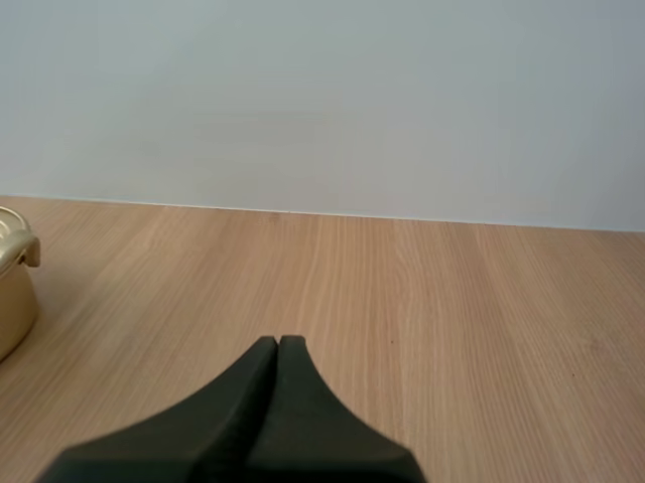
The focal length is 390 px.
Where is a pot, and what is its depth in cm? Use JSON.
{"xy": [11, 288], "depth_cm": 25.2}
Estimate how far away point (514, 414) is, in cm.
24.0
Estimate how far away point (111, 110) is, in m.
0.401
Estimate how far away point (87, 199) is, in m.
0.470
